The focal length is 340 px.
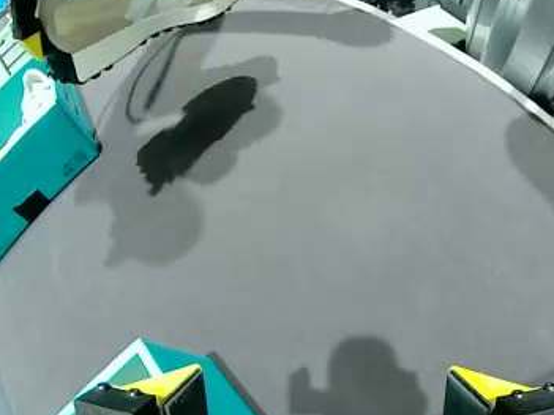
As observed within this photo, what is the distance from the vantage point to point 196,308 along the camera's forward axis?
0.36m

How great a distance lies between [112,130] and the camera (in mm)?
554

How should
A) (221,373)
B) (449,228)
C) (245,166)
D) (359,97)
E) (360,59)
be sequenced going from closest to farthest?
(221,373)
(449,228)
(245,166)
(359,97)
(360,59)

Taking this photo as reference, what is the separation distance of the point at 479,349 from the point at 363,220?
20.0cm

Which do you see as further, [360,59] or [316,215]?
[360,59]

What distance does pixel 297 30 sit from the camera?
61.8 centimetres

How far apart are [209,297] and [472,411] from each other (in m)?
0.33

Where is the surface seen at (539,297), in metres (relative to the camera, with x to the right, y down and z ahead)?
(0.306, 0.099, 0.294)

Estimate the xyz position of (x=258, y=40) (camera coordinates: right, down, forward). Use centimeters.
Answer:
(-5.1, -33.8, 61.7)

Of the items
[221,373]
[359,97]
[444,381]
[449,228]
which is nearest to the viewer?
[444,381]

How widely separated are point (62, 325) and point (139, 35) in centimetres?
38.2

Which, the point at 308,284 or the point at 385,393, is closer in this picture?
the point at 385,393

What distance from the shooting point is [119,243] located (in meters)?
0.43

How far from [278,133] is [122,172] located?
253 mm

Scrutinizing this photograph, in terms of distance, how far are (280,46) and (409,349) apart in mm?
558

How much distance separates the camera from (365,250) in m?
0.36

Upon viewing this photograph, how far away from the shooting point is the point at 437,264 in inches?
13.36

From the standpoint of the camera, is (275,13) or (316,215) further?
(275,13)

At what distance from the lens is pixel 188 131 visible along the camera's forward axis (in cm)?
50.7

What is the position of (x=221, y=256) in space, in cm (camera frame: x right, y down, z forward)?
(-6.6, 5.6, 39.0)

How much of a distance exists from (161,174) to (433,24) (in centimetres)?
103.2

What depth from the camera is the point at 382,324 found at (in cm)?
31.9

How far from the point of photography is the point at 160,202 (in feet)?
1.47
